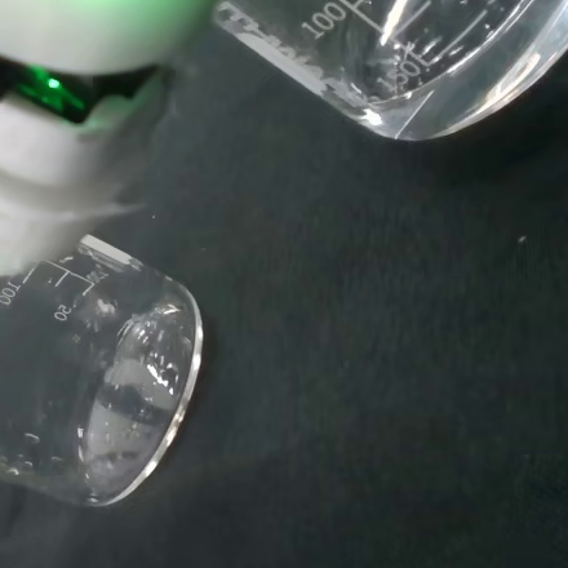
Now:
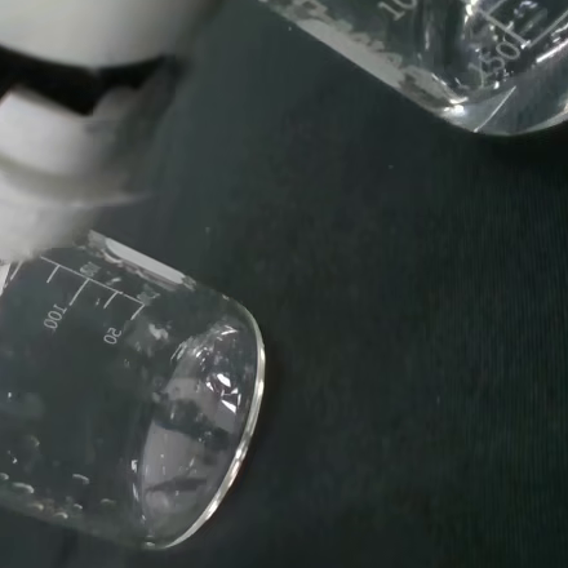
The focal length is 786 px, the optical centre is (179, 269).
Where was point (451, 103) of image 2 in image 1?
[365, 112]
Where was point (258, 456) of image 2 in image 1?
[193, 421]
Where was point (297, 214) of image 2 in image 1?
[235, 206]
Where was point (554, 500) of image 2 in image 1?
[432, 442]
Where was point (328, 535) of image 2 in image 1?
[250, 483]
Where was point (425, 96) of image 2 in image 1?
[343, 104]
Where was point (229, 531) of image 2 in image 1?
[165, 486]
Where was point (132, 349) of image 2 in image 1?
[81, 324]
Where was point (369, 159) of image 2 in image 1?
[300, 157]
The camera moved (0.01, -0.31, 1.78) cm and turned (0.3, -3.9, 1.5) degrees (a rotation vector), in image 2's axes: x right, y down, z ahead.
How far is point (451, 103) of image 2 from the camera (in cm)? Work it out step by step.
In image 1: (365, 112)
Lens distortion: small
With the camera's turn undone = (365, 112) rotated by (-0.3, 3.9, -1.5) degrees = (418, 108)
Disparity in x = 418 - 451 = -33 px
Pixels from centre = 418 - 179 = 239 px
Depth = (focal length × move right - pixels from centre × move ahead) / disparity = (786 × 0.01 - 239 × 1.78) / (-33) = (7.86 - 425.42) / (-33) = -417.56 / (-33) = 12.7 cm
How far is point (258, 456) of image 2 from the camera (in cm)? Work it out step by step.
In image 1: (193, 421)
Lens distortion: small
With the camera's turn undone = (193, 421) rotated by (-0.3, 3.9, -1.5) degrees = (251, 425)
Disparity in y = 425 - 456 = -31 px
Pixels from centre = 425 - 269 = 156 px
Depth = (focal length × move down - pixels from centre × move ahead) / disparity = (786 × (-0.31) - 156 × 1.78) / (-31) = (-243.66 - 277.68) / (-31) = -521.34 / (-31) = 16.8 cm
